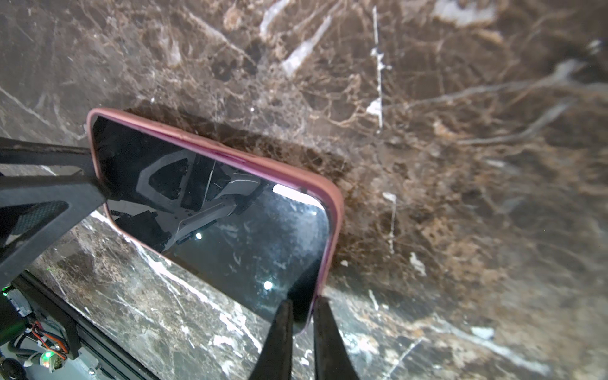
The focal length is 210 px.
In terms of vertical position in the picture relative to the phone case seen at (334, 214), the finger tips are further down.
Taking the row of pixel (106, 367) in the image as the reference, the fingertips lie above it.
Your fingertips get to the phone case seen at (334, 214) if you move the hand 1 centimetre right, 4 centimetres up and 1 centimetre forward.
